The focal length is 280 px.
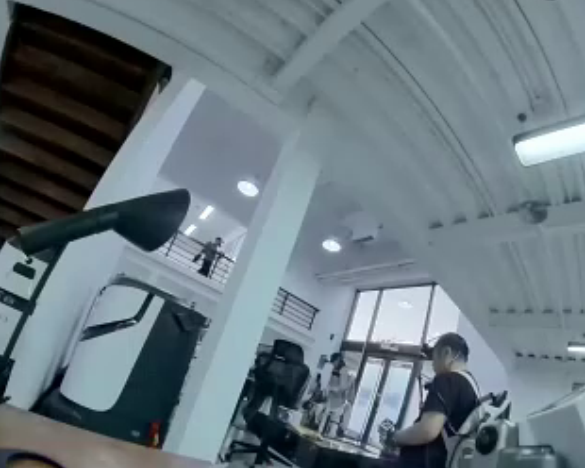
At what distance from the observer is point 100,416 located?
1.106 meters

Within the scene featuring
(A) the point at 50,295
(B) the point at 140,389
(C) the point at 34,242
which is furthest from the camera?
(B) the point at 140,389

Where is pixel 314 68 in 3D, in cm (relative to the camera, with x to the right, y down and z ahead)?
(16.0, -109.3, 190.8)

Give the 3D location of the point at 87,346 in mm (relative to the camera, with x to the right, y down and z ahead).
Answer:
(-1148, 566, 1256)

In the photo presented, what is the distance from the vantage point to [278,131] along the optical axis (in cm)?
206.5

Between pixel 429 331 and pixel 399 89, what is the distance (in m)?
6.444

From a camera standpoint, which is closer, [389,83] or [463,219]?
[389,83]

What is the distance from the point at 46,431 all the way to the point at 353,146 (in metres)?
2.425

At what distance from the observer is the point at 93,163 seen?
2.268 metres

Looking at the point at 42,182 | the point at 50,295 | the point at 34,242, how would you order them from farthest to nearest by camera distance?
the point at 42,182, the point at 50,295, the point at 34,242

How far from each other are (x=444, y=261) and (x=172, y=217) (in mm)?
3083

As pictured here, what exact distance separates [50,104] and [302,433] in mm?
2997

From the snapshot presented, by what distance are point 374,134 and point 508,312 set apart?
10.671 ft

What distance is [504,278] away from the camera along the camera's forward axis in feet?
9.951

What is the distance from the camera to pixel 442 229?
2726mm

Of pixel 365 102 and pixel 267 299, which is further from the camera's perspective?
pixel 365 102

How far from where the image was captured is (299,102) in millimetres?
2048

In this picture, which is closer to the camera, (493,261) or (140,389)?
(140,389)

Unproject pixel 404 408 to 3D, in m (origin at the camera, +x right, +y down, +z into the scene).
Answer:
(2.868, 3.961, 5.842)

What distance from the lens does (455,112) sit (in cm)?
184.1

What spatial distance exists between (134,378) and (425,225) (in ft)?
9.177

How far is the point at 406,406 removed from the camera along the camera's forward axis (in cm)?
584.8

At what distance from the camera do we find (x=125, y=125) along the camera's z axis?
2.154 meters
